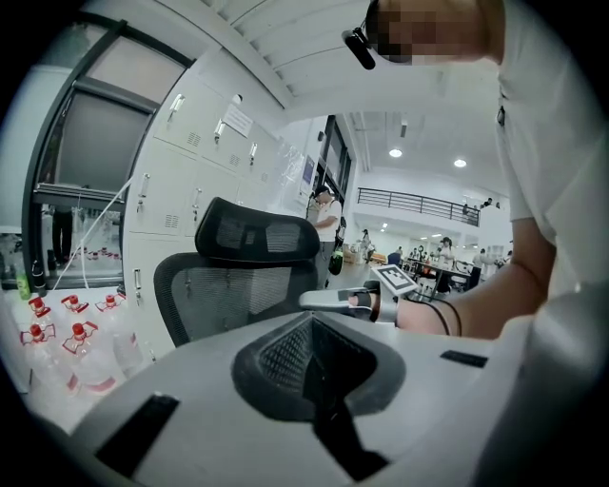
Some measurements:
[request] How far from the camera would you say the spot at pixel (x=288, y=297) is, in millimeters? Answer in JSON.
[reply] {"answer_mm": 496}
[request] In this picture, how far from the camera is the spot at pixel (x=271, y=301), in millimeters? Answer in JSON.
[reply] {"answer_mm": 448}
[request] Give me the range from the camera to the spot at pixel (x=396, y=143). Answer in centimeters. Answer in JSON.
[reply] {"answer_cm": 450.0}
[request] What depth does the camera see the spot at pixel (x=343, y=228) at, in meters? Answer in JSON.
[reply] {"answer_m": 1.925}
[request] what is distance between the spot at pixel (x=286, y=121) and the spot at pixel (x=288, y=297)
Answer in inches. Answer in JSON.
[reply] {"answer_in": 87.8}
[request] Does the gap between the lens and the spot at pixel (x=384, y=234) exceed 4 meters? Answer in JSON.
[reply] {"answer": true}
